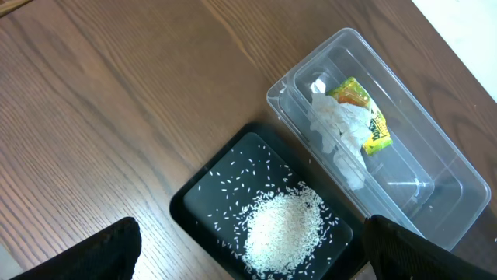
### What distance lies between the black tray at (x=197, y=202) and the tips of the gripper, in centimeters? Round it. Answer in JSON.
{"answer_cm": 31}

